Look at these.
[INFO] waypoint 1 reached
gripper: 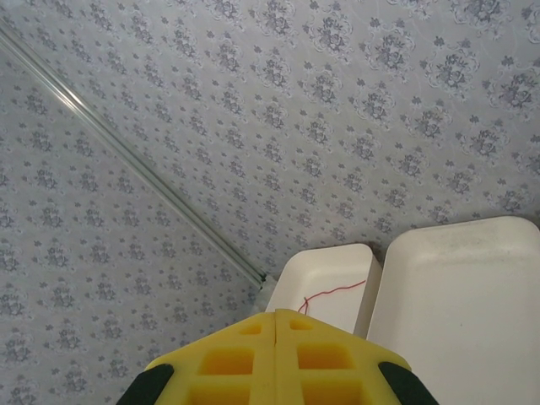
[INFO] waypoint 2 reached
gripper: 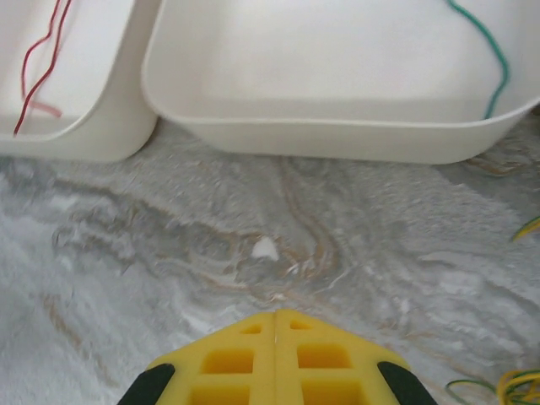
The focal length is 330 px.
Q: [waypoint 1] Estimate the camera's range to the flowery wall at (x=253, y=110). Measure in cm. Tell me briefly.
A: About 62.2 cm.
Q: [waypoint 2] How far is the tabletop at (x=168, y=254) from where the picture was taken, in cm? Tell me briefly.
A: About 27.9 cm.
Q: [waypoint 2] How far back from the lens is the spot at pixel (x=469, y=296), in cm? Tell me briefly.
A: It's about 20.3 cm away.
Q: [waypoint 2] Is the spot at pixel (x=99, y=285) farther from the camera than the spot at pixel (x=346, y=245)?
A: Yes
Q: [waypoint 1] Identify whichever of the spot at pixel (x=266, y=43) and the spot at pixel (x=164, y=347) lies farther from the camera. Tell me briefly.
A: Looks like the spot at pixel (x=164, y=347).
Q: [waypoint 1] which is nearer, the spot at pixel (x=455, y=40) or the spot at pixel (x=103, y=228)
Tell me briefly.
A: Looks like the spot at pixel (x=455, y=40).
